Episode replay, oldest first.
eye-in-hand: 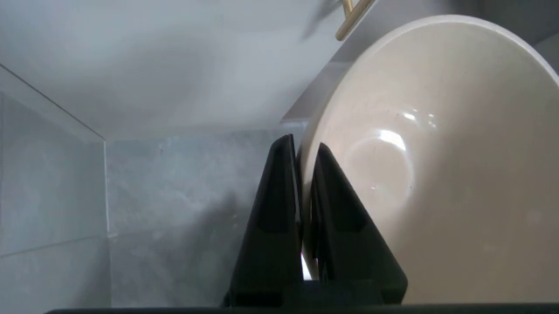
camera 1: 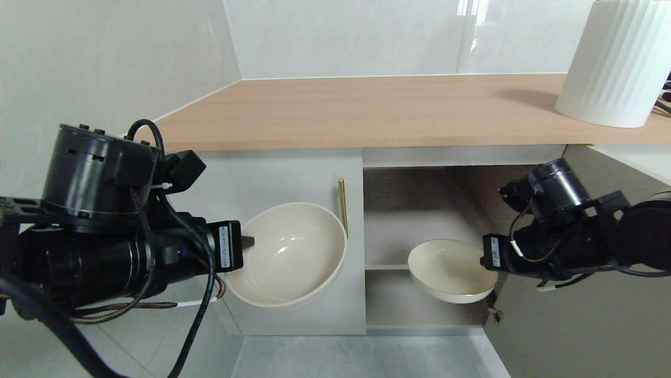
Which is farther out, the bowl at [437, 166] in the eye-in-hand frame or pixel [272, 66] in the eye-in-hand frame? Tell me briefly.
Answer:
I think pixel [272, 66] in the eye-in-hand frame.
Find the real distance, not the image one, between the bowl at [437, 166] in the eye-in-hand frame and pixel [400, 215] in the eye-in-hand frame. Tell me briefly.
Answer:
1.4 inches
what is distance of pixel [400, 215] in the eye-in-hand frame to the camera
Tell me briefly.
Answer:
Roughly 6.5 inches from the viewpoint.
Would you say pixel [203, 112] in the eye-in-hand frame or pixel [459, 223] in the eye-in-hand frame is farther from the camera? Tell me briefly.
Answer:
Pixel [203, 112] in the eye-in-hand frame, by depth.
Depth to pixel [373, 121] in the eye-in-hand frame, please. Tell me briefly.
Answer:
About 6.2 inches.
